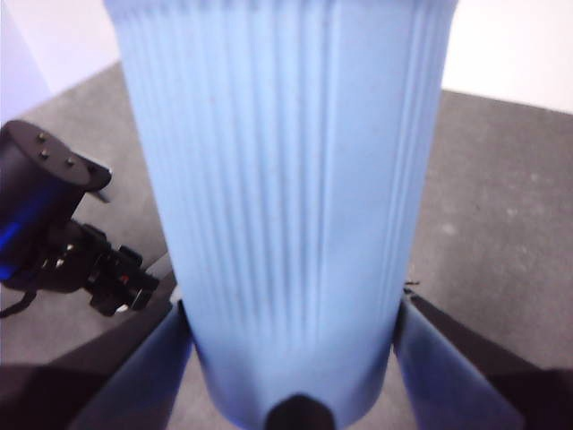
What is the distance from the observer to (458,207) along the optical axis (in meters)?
0.526

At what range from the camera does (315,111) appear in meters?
0.065

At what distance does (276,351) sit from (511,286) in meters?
0.424

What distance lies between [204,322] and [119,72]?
2.908 ft

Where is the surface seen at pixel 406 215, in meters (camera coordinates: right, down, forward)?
(0.024, 0.000, 0.085)

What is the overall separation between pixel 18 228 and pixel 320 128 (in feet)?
0.973

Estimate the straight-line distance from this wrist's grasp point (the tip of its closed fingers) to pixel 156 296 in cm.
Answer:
36.0

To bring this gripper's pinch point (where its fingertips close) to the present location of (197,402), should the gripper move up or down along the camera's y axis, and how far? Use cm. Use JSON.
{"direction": "down", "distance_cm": 14.7}

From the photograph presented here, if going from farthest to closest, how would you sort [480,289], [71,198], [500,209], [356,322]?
[500,209]
[480,289]
[71,198]
[356,322]

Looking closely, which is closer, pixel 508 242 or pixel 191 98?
pixel 191 98

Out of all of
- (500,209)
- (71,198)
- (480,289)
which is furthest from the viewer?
(500,209)

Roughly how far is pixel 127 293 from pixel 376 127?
37.6 cm

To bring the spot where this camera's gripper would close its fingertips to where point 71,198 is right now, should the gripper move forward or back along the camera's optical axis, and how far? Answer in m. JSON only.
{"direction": "forward", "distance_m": 0.173}

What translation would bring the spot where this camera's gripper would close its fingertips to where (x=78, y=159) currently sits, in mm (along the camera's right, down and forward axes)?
(-173, -69, 192)

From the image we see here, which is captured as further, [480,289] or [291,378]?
[480,289]

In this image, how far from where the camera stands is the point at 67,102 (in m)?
0.766

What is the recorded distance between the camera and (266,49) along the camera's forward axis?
59mm

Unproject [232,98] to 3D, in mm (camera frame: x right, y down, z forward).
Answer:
(-10, -18, 64)

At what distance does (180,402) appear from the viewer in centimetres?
37.2

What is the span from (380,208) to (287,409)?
0.049 metres

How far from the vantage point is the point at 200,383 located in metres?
0.385

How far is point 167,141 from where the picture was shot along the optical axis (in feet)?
0.239

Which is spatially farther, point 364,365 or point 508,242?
point 508,242

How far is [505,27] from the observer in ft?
1.971

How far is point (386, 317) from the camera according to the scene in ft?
0.331

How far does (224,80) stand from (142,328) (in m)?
0.063

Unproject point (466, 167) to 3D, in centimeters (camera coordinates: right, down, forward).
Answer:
(24.7, -6.5, 57.8)
